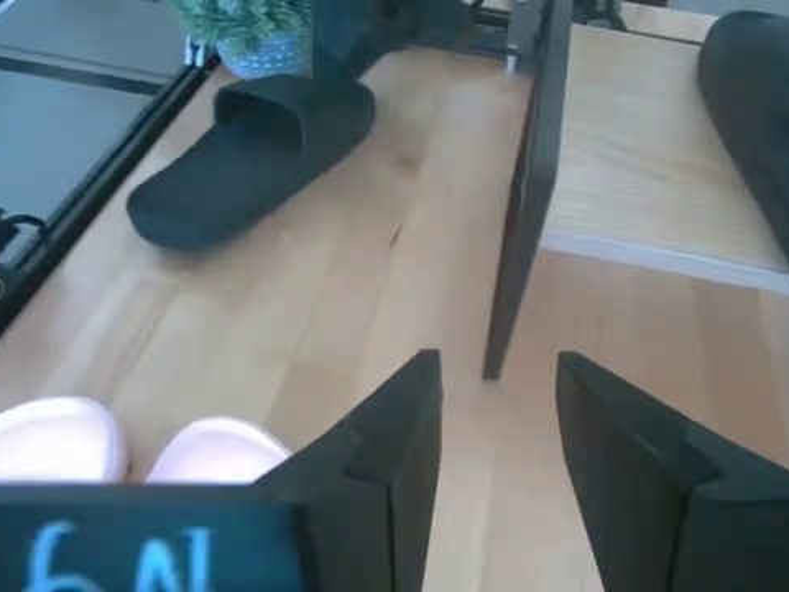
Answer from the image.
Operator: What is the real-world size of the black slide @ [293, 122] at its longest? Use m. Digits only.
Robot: 0.214
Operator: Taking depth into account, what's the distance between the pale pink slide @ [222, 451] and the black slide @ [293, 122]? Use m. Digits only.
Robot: 0.290
